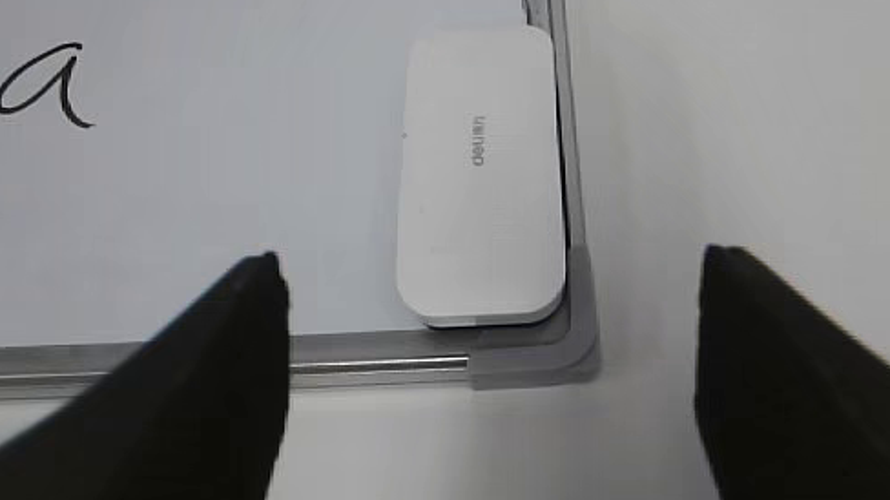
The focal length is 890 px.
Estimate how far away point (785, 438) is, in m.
0.093
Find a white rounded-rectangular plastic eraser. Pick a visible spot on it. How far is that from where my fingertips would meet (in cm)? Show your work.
Where the fingertips would meet: pixel (488, 309), depth ≈ 12.1 cm
White rounded-rectangular plastic eraser: pixel (482, 227), depth ≈ 33.6 cm
Forward = object depth − fingertip depth = 33.6 − 12.1 = 21.5 cm
Right of the fingertips ≈ -0.4 cm
Down from the fingertips ≈ 1.4 cm
Distance = √(forward² + right² + down²) = √(21.5² + (-0.4)² + 1.4²) = 21.5 cm
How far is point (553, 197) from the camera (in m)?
0.342
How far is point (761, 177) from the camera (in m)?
0.379
